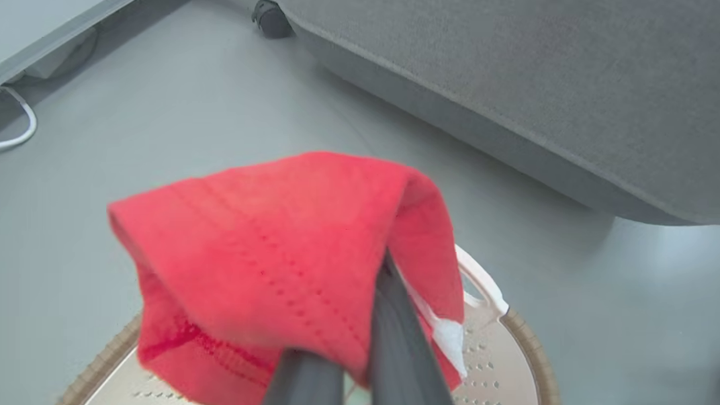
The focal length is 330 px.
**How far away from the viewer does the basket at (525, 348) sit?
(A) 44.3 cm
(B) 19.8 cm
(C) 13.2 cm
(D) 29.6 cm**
B

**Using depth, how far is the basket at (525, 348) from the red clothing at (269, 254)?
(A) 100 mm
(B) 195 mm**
B

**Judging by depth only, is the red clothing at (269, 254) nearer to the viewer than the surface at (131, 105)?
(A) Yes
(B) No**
A

